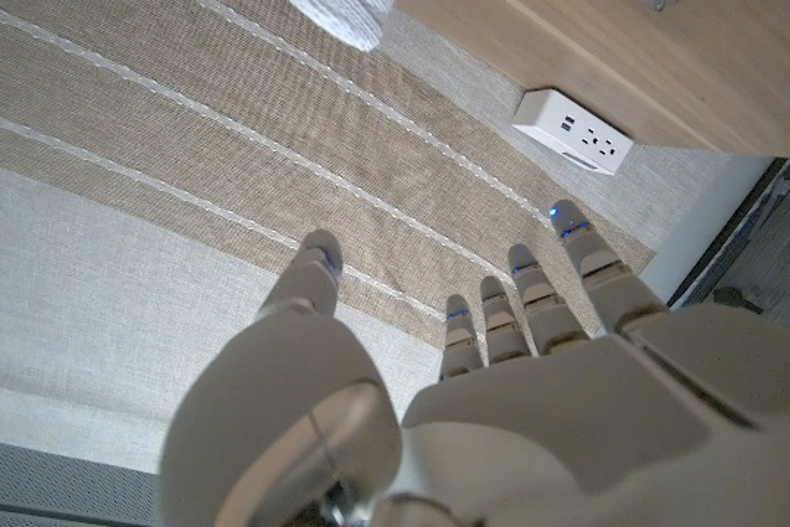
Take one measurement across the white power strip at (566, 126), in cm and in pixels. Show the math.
Actual size ≈ 14.8 cm
Opposite edges: (522, 100), (622, 160)
Size in pixels = √((622 − 522)² + (160 − 100)²) = 117 px
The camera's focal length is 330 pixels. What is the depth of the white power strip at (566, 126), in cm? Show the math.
Depth = focal length × actual size ÷ size in pixels = 330 × 14.8 ÷ 117 = 41.7 cm
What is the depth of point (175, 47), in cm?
37.5
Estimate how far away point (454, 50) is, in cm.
41.1
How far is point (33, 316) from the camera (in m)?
0.46
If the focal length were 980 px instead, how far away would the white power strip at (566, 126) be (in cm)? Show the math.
Depth = focal length × actual size ÷ size in pixels = 980 × 14.8 ÷ 117 = 124.0 cm
